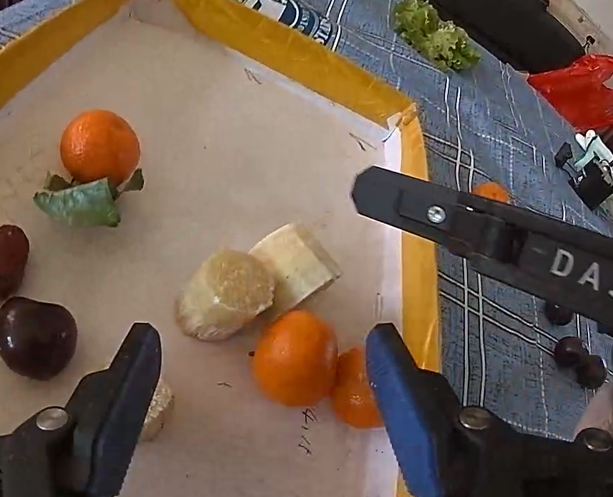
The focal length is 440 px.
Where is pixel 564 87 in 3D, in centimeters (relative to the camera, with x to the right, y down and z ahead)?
(82.7, -48.3, 114.2)

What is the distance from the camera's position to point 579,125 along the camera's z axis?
1.175 metres

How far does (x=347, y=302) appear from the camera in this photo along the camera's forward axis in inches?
8.88

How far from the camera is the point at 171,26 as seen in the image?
10.91 inches

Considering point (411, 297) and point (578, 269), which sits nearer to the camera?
point (578, 269)

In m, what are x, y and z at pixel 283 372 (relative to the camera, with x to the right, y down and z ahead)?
(-0.008, 0.045, 0.153)

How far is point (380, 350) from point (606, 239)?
61 millimetres

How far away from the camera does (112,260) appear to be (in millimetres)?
171

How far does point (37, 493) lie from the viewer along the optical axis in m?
0.051

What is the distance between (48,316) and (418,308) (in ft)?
0.529

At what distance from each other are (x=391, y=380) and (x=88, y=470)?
0.067m

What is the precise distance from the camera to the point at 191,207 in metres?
0.209

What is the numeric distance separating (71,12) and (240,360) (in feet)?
0.673

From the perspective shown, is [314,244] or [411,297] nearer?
[314,244]

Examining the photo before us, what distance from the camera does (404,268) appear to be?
9.26 inches

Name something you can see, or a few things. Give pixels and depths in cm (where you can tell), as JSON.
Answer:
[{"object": "mandarin", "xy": [292, 357], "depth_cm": 15.4}, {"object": "tray", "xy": [416, 237]}]

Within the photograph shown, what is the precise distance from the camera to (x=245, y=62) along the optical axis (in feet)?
0.988

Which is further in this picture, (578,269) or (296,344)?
(296,344)
